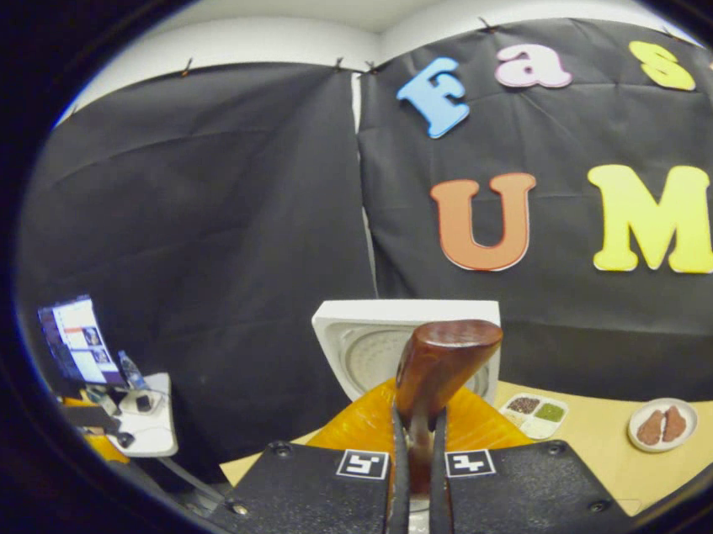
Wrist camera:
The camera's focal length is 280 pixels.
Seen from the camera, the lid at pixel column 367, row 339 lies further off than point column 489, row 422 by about 243 mm.
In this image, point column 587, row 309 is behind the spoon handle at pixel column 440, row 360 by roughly 425 mm.
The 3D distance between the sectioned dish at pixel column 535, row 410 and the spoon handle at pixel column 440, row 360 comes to 647 mm.
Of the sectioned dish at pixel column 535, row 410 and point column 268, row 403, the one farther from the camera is point column 268, row 403.
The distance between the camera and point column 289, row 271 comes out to 956 mm.
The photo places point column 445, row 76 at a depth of 682 mm.
